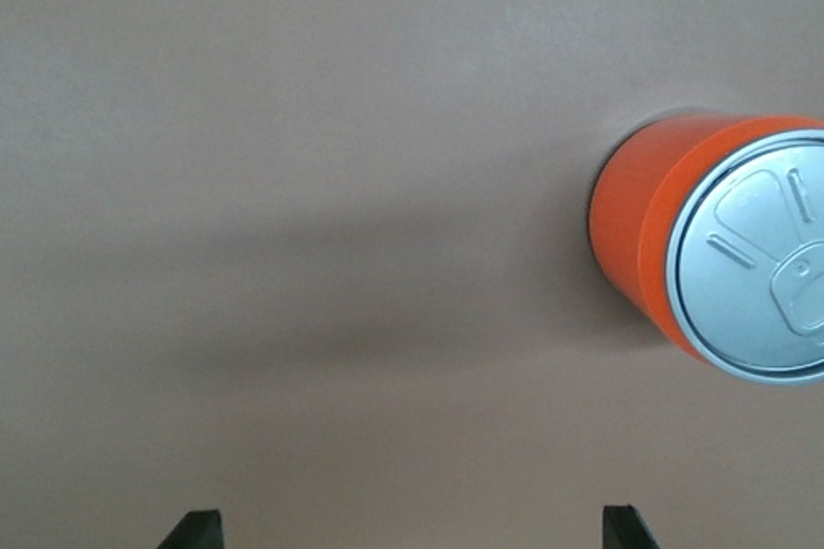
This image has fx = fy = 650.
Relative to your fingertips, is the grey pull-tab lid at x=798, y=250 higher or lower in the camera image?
higher

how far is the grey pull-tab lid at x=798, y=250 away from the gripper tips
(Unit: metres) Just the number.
0.335

